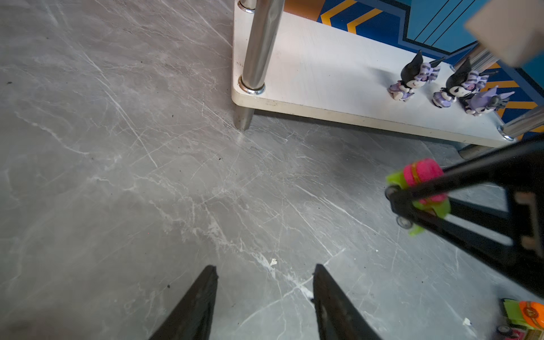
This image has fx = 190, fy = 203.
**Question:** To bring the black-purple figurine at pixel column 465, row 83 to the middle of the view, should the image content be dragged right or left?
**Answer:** Left

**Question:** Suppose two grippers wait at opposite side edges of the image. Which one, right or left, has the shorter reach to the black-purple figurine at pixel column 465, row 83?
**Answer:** Right

